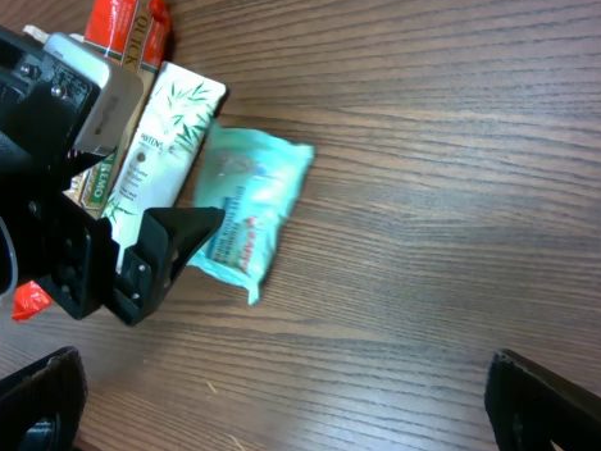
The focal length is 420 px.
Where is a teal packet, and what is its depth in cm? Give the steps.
Location: (254, 168)
Endpoints: (211, 274), (265, 133)
Size in the image = √((265 - 211)² + (274 - 133)²) = 151 px
Real size ≈ 12.4 cm
Distance = focal length × real size / size in the image = 420 × 12.4 / 151 = 34.5 cm
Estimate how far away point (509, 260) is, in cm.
27.0
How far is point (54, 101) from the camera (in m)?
0.182
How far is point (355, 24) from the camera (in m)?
0.305
